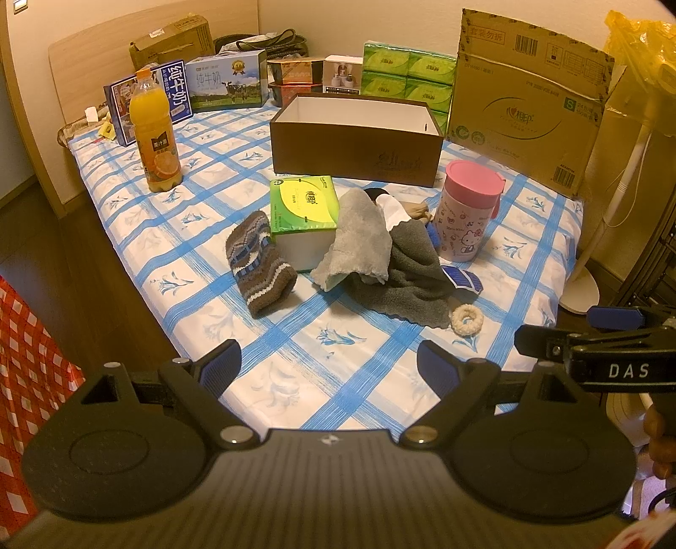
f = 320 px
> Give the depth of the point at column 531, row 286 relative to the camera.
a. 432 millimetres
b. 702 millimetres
a
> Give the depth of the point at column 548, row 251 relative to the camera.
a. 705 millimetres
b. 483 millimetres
b
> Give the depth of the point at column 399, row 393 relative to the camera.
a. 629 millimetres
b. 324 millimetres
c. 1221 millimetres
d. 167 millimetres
b
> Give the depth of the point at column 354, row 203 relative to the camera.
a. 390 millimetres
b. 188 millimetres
a
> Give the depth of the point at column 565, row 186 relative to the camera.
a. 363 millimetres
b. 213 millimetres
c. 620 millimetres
c
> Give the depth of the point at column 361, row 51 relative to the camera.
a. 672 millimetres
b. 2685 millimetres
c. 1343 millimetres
c
